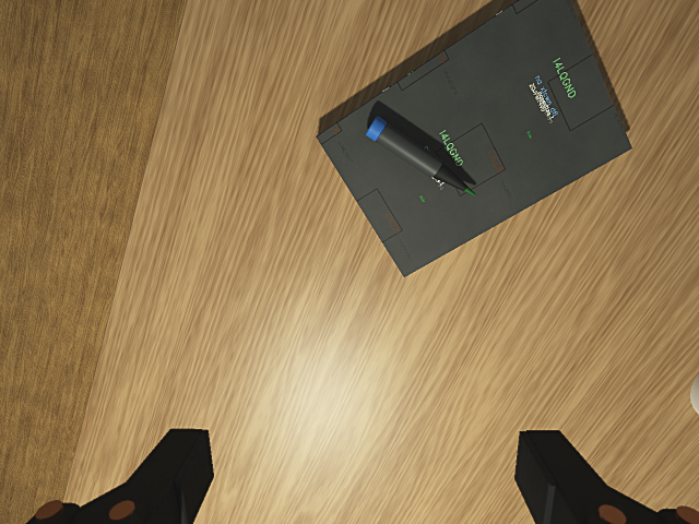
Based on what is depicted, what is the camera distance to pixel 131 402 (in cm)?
47.7

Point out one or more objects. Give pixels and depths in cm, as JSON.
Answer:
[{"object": "book", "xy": [486, 126], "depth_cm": 35.4}]

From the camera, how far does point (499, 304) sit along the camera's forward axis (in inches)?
16.63

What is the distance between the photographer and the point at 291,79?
0.36m

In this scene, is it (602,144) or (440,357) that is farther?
(440,357)

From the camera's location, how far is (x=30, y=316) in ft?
4.05

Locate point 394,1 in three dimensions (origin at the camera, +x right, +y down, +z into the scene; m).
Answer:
(0.038, -0.220, 0.343)

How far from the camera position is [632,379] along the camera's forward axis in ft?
1.45

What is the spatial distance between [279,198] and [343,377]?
210 millimetres

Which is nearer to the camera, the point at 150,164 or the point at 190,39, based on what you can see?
the point at 190,39

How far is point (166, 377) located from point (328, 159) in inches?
12.08

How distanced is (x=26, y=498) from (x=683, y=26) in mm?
2099

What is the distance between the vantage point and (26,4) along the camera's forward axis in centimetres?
97.8

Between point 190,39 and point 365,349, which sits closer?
point 190,39

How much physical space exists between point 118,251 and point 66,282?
7.82 inches

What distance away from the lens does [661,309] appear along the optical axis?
0.42 meters

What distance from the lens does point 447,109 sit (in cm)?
35.1

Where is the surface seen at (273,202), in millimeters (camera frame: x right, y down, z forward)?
(-74, -58, 399)
